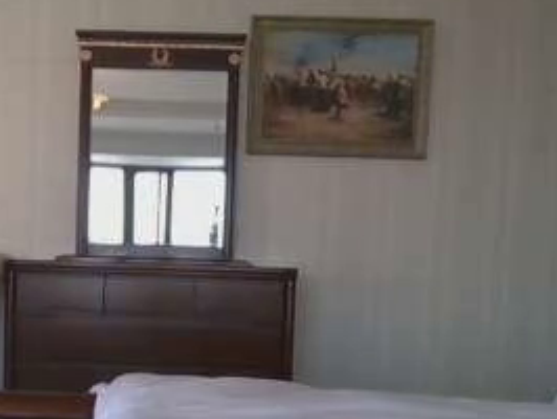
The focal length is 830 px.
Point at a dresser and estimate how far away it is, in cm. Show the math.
Pixel: (86, 319)
Opposite edges: (7, 324), (292, 324)
Apparent span = 292 - 7 = 285 px
Real span ≈ 110.9 cm
Depth = focal length · real span / apparent span = 830 · 110.9 / 285 = 323.0 cm
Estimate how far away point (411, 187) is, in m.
3.632
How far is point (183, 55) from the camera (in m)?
3.531
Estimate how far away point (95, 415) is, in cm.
169.2
